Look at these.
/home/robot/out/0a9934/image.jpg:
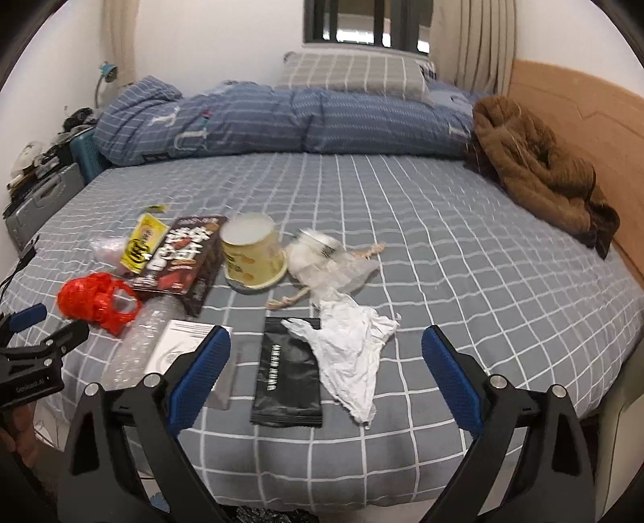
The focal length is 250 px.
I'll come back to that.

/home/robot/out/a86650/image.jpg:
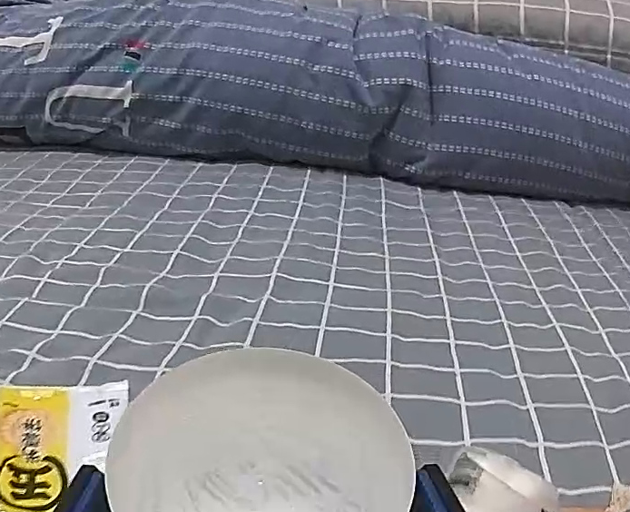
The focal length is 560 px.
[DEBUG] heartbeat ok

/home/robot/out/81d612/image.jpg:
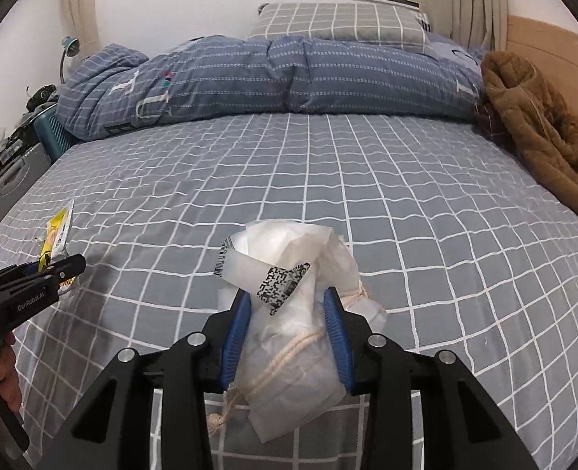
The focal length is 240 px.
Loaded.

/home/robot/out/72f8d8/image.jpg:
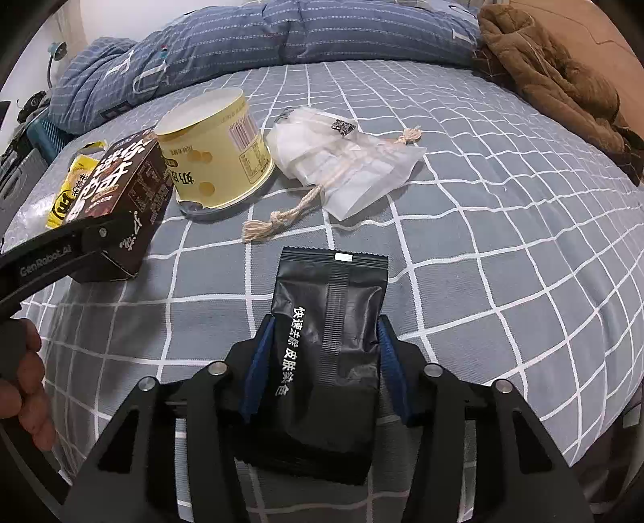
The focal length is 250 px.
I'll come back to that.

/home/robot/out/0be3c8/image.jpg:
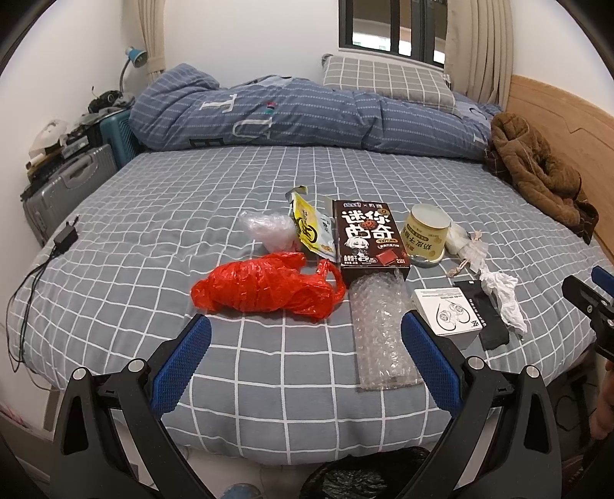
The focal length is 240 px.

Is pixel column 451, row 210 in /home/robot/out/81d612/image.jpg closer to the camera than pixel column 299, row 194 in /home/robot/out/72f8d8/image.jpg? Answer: no
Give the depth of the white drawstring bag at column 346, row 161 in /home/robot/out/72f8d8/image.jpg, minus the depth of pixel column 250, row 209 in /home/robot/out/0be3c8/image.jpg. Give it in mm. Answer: -302
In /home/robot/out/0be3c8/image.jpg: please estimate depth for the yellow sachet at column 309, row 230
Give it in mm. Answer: 347
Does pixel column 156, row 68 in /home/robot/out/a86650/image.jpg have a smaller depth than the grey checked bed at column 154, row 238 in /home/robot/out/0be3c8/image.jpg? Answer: no
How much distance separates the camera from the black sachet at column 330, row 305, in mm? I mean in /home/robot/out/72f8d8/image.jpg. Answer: 112
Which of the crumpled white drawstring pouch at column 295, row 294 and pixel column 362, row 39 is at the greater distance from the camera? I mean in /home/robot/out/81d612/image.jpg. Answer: pixel column 362, row 39
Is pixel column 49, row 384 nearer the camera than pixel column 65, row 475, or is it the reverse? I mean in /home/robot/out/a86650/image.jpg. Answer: pixel column 65, row 475
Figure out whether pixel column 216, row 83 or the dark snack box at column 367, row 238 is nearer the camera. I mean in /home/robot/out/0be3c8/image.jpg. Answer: dark snack box at column 367, row 238
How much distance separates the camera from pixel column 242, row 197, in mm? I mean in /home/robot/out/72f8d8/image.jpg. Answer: 154
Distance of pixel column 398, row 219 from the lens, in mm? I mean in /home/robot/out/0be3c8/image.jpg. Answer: 430
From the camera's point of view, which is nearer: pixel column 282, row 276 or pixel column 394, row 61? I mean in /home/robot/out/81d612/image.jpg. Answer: pixel column 282, row 276
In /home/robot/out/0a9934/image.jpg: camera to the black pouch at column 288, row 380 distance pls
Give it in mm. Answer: 202
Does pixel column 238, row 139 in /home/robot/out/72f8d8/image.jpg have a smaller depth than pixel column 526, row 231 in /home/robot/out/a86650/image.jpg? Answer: yes
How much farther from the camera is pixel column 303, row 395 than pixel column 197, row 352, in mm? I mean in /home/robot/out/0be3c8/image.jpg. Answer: 105
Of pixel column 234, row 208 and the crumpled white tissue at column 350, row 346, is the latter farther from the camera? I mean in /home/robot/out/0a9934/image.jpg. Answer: no
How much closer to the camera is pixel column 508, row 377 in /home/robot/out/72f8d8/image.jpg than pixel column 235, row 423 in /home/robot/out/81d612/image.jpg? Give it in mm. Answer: 28
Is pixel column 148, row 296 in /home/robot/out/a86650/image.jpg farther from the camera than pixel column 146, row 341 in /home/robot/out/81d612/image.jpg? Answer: yes
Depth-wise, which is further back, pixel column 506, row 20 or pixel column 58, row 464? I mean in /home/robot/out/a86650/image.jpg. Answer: pixel column 506, row 20
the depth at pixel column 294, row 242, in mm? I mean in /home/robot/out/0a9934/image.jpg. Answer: 308
